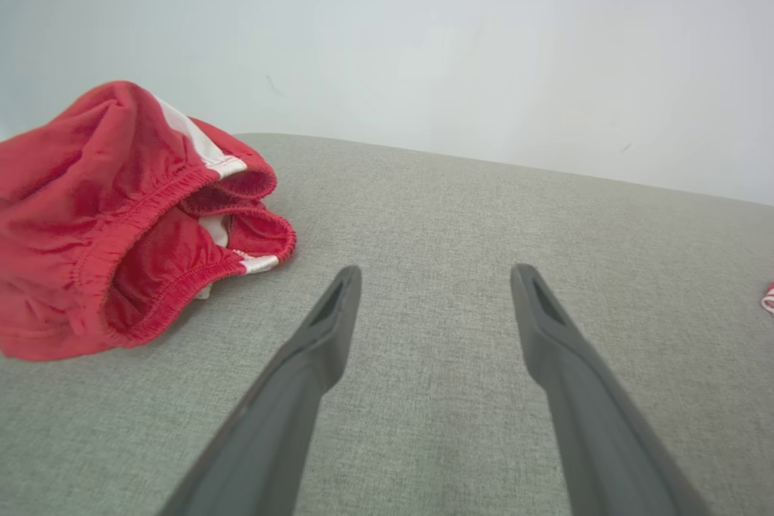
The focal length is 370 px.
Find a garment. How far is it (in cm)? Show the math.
Pixel: (111, 215)
Edge pixels: (57, 117), (158, 334)
Apparent size = sqrt((158 - 57)^2 + (334 - 117)^2) = 239 px
Physical size ≈ 11.3 cm
Depth = focal length * physical size / apparent size = 370 * 11.3 / 239 = 17.5 cm
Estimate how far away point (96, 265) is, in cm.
16.0
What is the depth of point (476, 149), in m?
0.606
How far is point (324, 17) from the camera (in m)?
0.519
